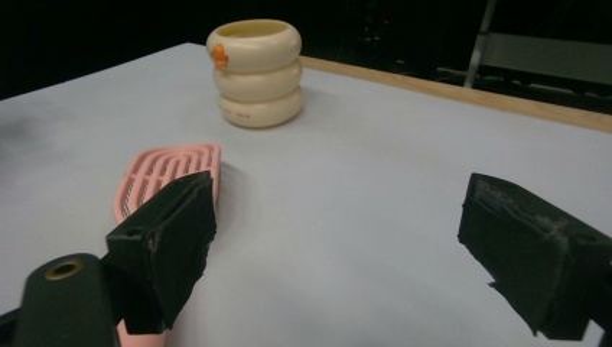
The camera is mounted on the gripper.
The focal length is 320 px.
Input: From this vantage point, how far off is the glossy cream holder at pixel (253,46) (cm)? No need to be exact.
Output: 30
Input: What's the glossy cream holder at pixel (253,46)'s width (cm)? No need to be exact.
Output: 9
